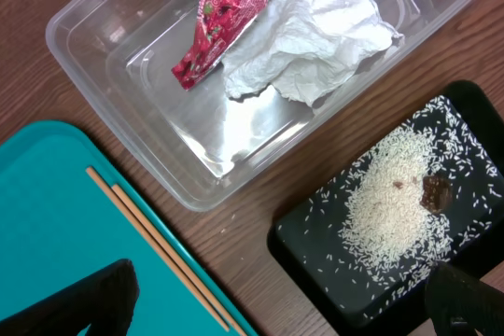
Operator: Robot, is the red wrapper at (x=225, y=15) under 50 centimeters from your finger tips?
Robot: yes
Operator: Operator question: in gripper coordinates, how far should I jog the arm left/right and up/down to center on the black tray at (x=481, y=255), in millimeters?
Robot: The gripper should go 230 millimeters right and 165 millimeters down.
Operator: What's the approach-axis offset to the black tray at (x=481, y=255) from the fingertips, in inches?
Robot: It's 7.9 inches.
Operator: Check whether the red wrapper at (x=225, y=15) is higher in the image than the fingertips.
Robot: Yes.
